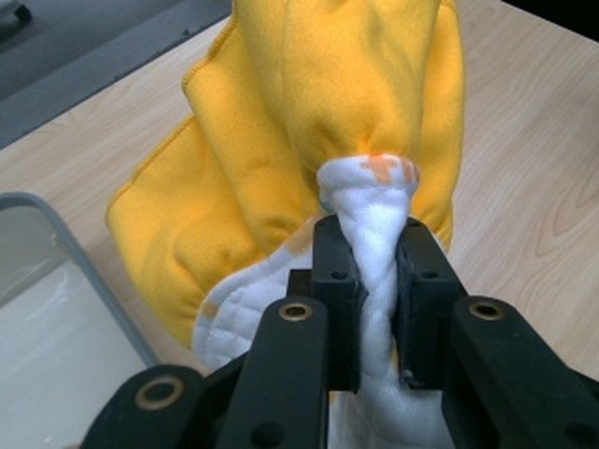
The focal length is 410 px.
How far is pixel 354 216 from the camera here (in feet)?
0.293

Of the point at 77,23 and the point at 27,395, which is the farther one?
the point at 77,23

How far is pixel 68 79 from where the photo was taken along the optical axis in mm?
1455

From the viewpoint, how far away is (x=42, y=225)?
314 mm

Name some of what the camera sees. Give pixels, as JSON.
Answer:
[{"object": "yellow cloth", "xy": [302, 120]}]

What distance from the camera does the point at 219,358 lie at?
0.454 feet

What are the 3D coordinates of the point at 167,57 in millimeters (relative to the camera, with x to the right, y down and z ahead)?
(-158, -202, 499)

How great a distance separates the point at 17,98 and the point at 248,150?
1.643 metres

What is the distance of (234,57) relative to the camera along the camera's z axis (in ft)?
0.417

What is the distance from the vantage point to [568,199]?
350mm

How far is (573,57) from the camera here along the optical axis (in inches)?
17.30

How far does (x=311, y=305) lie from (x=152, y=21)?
5.900 ft

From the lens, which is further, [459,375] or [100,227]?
[100,227]

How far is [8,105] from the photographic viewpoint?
140.6 cm

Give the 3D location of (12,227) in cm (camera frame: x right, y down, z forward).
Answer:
(-21.0, 0.2, 30.9)

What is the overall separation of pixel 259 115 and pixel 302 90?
0.134 ft

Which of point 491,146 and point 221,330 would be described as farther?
point 491,146

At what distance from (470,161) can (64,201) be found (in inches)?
15.40
